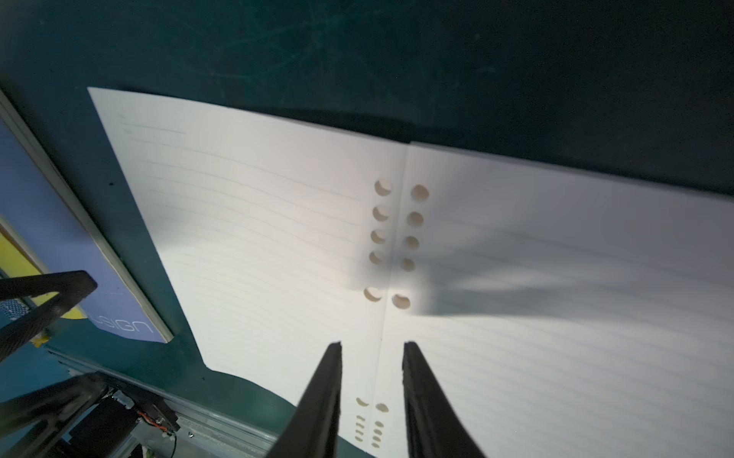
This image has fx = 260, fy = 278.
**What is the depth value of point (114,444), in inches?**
15.4

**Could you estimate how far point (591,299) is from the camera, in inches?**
3.3

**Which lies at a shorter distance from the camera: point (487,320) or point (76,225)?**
point (487,320)

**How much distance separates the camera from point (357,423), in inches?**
7.0

